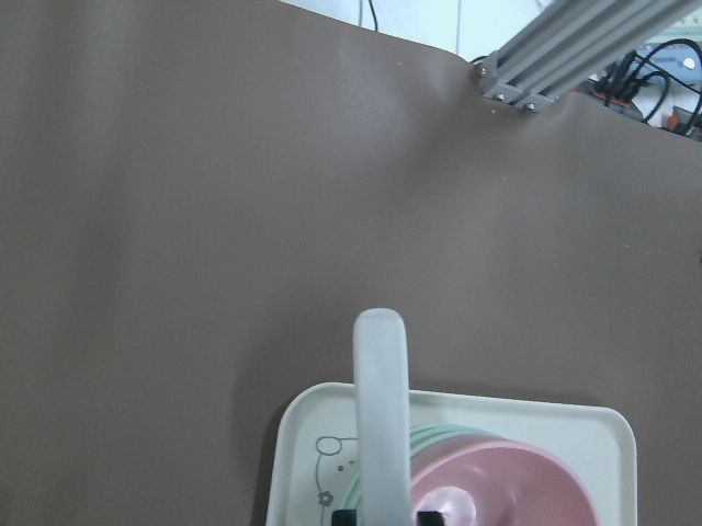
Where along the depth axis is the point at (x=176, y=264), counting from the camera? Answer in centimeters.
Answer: I'd estimate 32.9 centimeters.
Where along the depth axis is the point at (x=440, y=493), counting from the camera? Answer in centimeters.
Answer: I'd estimate 30.9 centimeters.
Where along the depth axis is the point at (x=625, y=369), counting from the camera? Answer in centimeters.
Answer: I'd estimate 45.6 centimeters.
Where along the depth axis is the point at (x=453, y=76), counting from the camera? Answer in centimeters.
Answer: I'd estimate 43.2 centimeters.
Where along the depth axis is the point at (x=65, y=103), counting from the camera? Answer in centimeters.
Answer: I'd estimate 31.9 centimeters.
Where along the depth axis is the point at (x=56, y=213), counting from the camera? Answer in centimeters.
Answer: I'd estimate 30.8 centimeters.
